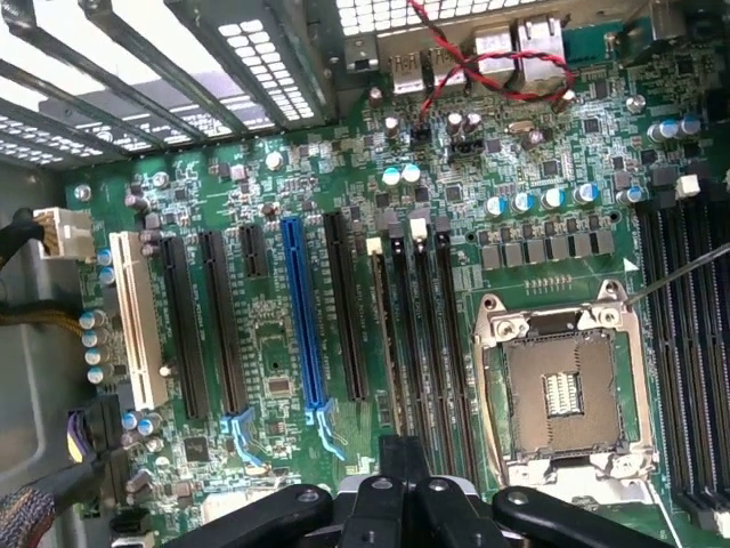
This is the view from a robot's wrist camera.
**Question:** Given 300 millimeters, is the bare CPU socket at [566, 394] nearer the camera than that? Answer yes or no.
**Answer:** yes

**Question:** Given 500 millimeters, is point [107, 320] nearer the camera than that? Answer yes or no.
**Answer:** yes

**Question:** Given 480 millimeters, is point [298, 140] nearer the camera than that? Answer yes or no.
**Answer:** yes

**Question:** Given 290 millimeters, is point [475, 191] nearer the camera than that? Answer yes or no.
**Answer:** yes

**Question:** Given 500 millimeters, is point [507, 243] nearer the camera than that? Answer yes or no.
**Answer:** yes

**Question:** Given 600 millimeters, is point [200, 217] nearer the camera than that? Answer yes or no.
**Answer:** yes

**Question:** From this vantage point, how far off is point [634, 429]? In millimetres, please.
**Answer:** The camera is 211 millimeters from point [634, 429].

**Question:** From this vantage point, how far off is point [477, 524]? In millimetres, please.
**Answer:** 82 millimeters or so.

